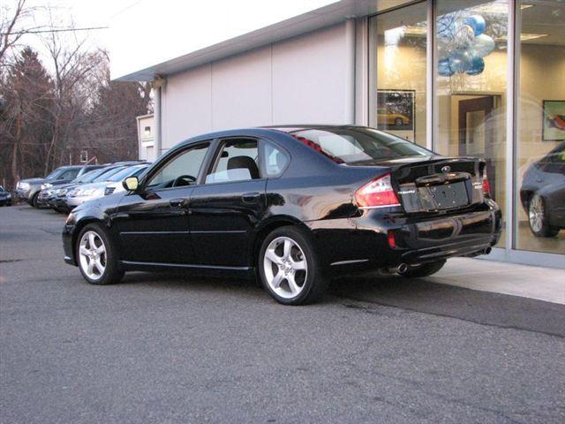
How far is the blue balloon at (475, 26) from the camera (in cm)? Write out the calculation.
Edges: (470, 15), (483, 33)
Physical size ≈ 30.8 cm
Size in the image = √((483 - 470)² + (33 - 15)²) = 22 px
Focal length ≈ 710 px
Depth = focal length × physical size / size in the image = 710 × 30.8 / 22 = 994.0 cm
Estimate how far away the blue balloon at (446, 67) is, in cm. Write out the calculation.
Edges: (446, 58), (446, 76)
Physical size ≈ 27.1 cm
Size in the image = 76 - 58 = 18 px
Depth = focal length × physical size / size in the image = 710 × 27.1 / 18 = 1068.9 cm
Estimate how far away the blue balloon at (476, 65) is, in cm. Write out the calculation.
Edges: (475, 56), (475, 75)
Physical size ≈ 27.4 cm
Size in the image = 75 - 56 = 19 px
Depth = focal length × physical size / size in the image = 710 × 27.4 / 19 = 1023.9 cm
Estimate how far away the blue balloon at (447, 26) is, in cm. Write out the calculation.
Edges: (446, 14), (446, 39)
Physical size ≈ 36.1 cm
Size in the image = 39 - 14 = 25 px
Depth = focal length × physical size / size in the image = 710 × 36.1 / 25 = 1025.2 cm
